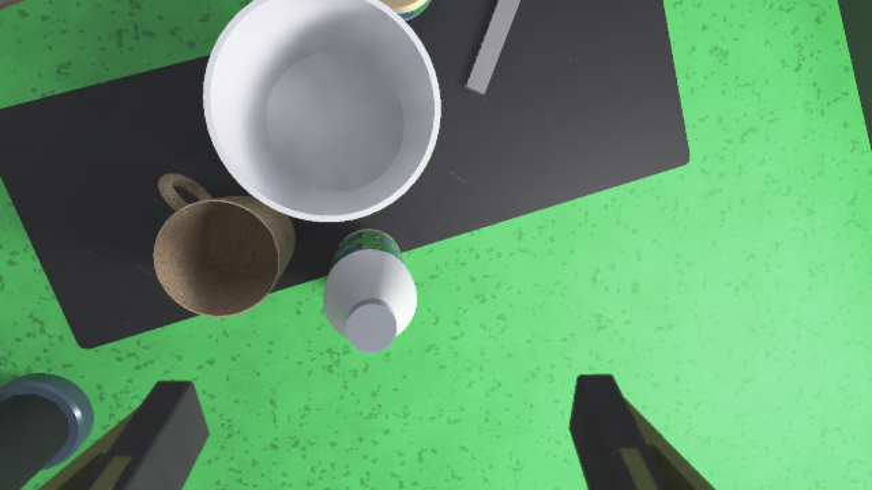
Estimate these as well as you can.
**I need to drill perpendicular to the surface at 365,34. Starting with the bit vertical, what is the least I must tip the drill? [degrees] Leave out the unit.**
85

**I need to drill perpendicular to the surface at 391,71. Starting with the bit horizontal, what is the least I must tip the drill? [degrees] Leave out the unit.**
10

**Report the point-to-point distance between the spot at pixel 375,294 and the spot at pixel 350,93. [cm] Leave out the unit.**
23

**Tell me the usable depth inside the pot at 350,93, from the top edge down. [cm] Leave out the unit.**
13

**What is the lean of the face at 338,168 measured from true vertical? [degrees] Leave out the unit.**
90

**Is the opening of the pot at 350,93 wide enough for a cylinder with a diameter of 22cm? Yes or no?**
no

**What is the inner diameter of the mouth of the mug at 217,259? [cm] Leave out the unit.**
9

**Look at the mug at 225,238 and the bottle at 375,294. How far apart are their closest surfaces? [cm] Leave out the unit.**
4

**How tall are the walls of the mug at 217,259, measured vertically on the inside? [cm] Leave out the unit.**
11

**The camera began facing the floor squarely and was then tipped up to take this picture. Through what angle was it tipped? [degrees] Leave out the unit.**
12

